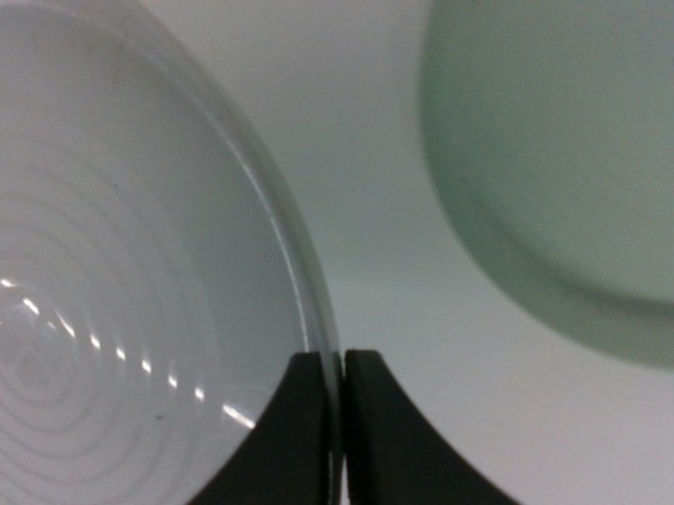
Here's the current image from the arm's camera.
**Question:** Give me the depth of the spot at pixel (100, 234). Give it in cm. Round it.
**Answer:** around 11 centimetres

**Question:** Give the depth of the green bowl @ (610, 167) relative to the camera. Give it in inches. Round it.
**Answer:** around 9 inches

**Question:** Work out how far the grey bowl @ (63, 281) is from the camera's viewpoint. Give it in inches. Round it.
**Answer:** around 5 inches

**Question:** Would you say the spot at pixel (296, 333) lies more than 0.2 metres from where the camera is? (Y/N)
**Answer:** N

